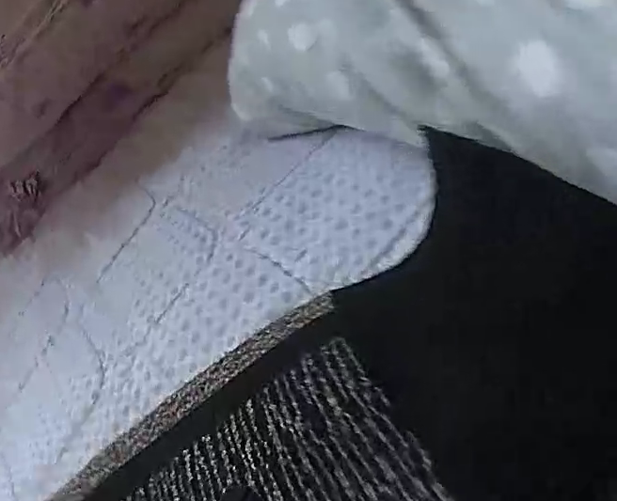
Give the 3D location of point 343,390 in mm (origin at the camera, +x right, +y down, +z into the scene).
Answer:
(9, 38, 155)

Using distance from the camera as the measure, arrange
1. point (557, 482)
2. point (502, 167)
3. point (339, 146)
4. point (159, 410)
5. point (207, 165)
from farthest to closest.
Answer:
point (207, 165) → point (339, 146) → point (159, 410) → point (502, 167) → point (557, 482)

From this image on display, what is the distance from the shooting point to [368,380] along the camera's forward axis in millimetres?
152

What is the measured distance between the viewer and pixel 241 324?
0.216 meters

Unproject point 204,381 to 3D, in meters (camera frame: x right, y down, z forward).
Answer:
(-0.036, 0.044, 0.195)

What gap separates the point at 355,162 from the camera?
0.239 meters

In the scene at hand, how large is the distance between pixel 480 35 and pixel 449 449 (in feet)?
0.317

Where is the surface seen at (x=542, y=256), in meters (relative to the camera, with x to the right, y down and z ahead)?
(0.057, 0.000, 0.135)

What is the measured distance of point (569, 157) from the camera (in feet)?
0.386

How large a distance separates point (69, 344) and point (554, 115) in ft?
0.864

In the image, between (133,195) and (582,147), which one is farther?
(133,195)

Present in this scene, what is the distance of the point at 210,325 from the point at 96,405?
0.225ft

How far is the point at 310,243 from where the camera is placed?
222 millimetres

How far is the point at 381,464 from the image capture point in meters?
0.132

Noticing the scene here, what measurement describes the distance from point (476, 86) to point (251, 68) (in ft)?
0.472

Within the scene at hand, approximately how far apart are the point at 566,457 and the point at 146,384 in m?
0.171

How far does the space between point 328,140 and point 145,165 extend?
0.544 ft

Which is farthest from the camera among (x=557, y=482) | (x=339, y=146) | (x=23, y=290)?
(x=23, y=290)

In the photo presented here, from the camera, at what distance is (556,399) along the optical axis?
11.4 centimetres

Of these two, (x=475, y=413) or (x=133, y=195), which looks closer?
(x=475, y=413)

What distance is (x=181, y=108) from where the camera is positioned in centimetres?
41.0

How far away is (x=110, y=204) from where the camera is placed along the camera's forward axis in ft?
1.224

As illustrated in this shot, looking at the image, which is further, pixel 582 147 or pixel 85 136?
pixel 85 136
